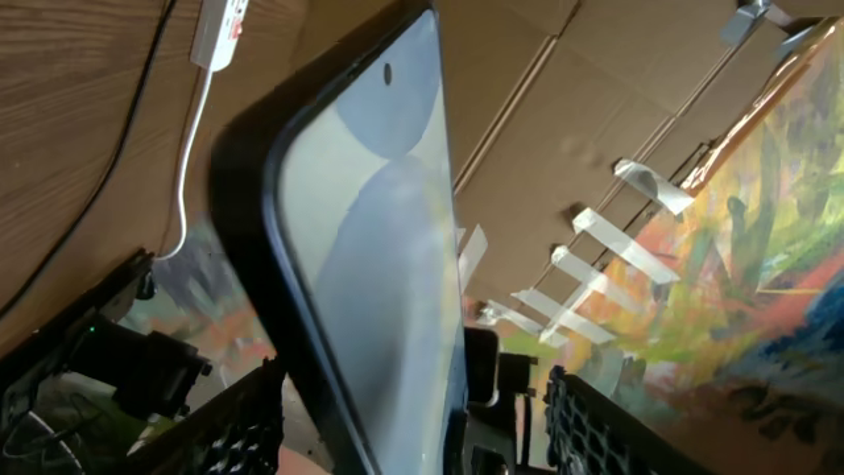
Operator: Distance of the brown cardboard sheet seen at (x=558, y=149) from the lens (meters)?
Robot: 0.931 m
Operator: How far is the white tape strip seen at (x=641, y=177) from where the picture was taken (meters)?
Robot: 0.942 m
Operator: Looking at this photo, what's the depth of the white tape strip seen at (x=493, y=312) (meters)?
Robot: 1.160 m
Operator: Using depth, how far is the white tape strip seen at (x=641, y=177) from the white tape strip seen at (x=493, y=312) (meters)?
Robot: 0.493 m
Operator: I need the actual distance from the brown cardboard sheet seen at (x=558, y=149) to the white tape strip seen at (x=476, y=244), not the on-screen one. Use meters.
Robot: 0.297 m
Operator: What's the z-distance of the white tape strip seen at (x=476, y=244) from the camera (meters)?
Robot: 1.067 m
